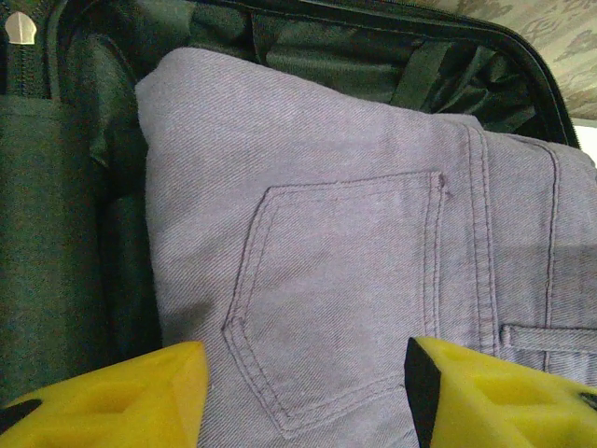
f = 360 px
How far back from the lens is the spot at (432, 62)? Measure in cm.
25.6 centimeters
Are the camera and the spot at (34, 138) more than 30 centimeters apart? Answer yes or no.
No
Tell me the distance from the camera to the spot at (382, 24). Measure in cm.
22.2 centimeters
